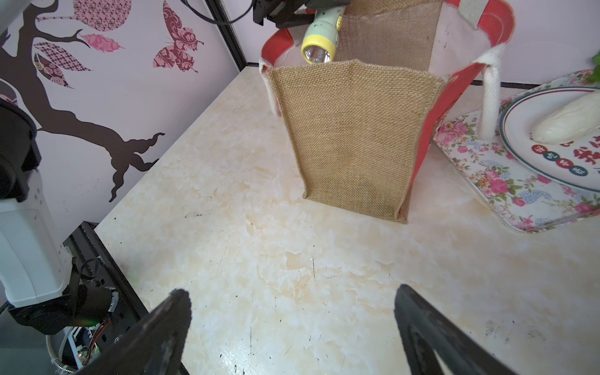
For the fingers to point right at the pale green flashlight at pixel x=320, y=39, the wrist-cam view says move up.
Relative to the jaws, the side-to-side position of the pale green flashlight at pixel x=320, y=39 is 3.3 centimeters to the right.
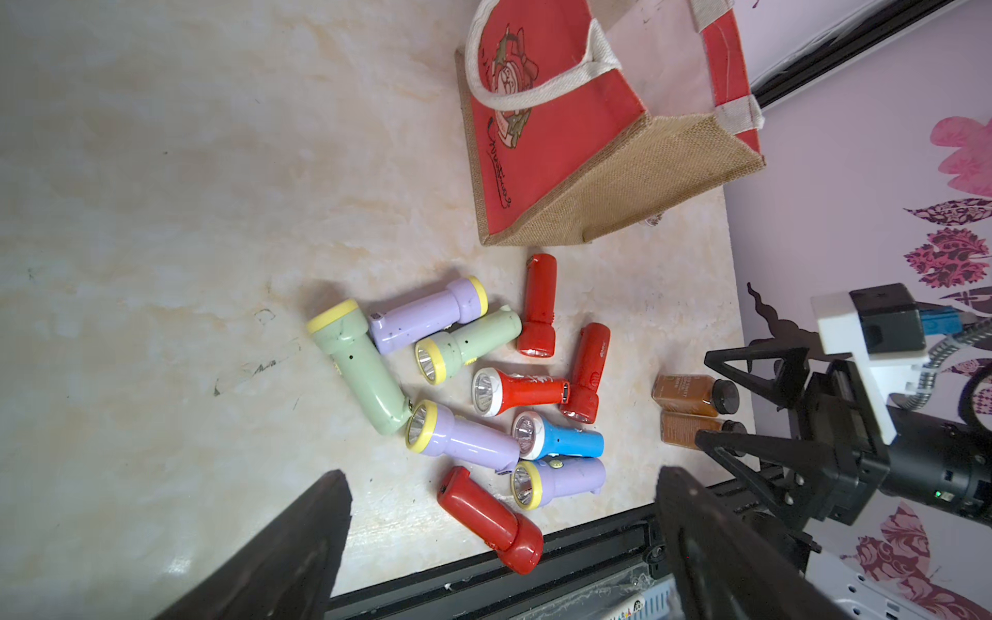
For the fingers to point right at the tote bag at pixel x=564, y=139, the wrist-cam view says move up.
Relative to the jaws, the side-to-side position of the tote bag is 5.7 centimeters to the right.
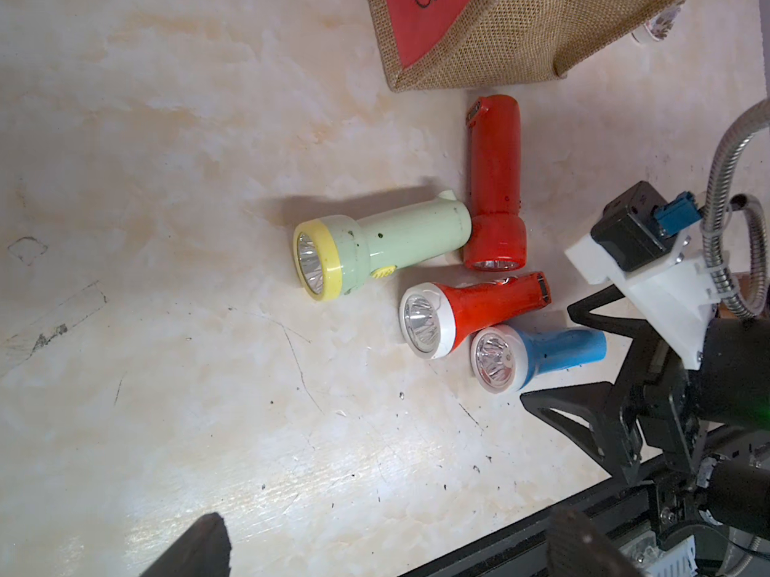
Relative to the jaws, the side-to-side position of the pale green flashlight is 0.3 centimeters to the right.
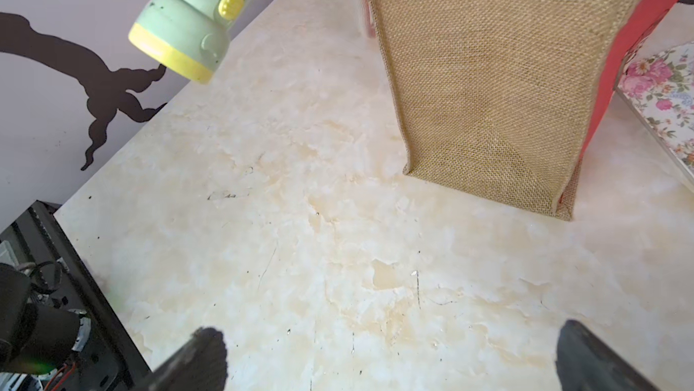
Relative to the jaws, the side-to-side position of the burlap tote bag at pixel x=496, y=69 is 8.3 centimeters to the right.
